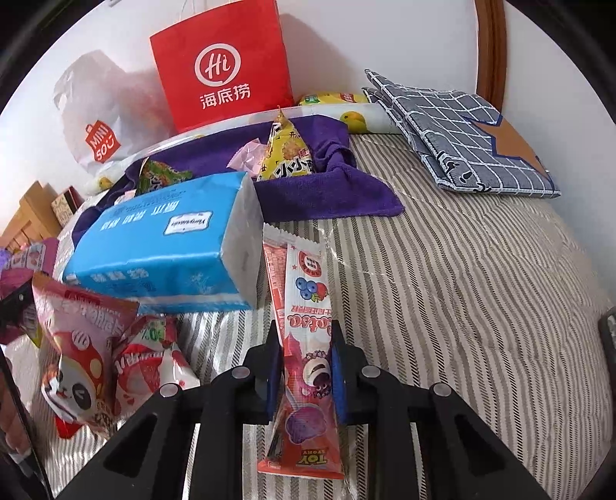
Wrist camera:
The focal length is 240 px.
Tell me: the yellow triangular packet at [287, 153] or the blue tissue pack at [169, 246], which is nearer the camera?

blue tissue pack

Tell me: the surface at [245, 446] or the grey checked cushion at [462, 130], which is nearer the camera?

surface at [245, 446]

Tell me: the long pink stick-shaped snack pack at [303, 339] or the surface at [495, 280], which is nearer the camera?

long pink stick-shaped snack pack at [303, 339]

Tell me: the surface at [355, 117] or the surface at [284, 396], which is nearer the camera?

surface at [284, 396]

